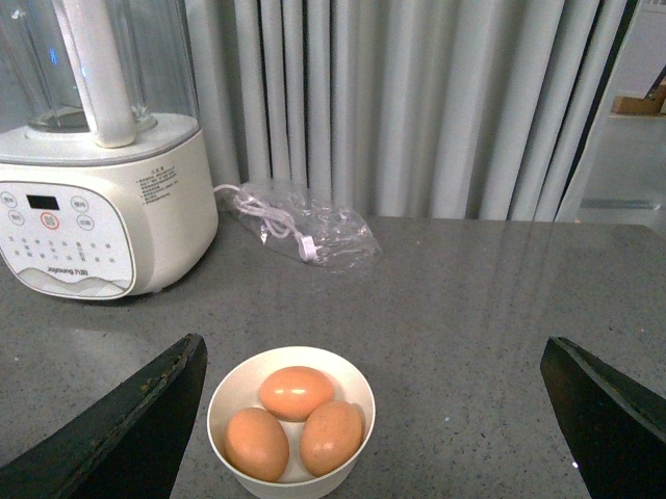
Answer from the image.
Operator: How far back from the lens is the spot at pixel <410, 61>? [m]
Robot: 0.561m.
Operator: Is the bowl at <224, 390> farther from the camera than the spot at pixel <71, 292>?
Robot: Nope.
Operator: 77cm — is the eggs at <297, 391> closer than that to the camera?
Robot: Yep.
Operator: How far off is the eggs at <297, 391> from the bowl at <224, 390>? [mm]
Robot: 55mm.
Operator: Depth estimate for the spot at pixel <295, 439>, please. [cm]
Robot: 31.3cm.
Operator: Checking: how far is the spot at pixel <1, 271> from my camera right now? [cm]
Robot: 52.7cm.
